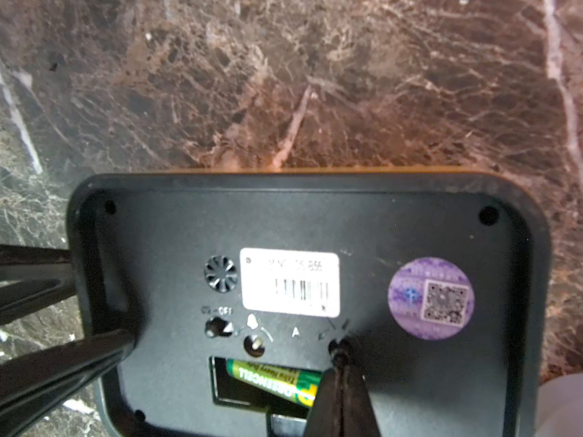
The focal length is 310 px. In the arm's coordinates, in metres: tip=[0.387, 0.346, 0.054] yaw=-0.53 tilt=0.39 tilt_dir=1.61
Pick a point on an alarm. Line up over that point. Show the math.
Alarm: pixel (378, 226)
Spot straight below the gripper: (359, 318)
Offset right in the image ≈ 0.010 m
Offset up in the image ≈ 0.046 m
Image right, in the arm's axes = (cos(yaw), sin(yaw)) = (cos(-0.53), sin(-0.53)) = (0.863, -0.506)
Image up, in the arm's axes = (-sin(yaw), cos(yaw)) = (0.506, 0.863)
Move = offset right × image right + offset up × image up = 0.010 × (0.863, -0.506) + 0.046 × (0.506, 0.863) = (0.032, 0.035) m
New position = tip + move = (0.387, 0.346) + (0.032, 0.035) = (0.419, 0.381) m
Distance to move = √(0.032² + 0.035²) = 0.047 m
Lined up to begin with (within 0.02 m)? 0.047 ≥ 0.02, so no
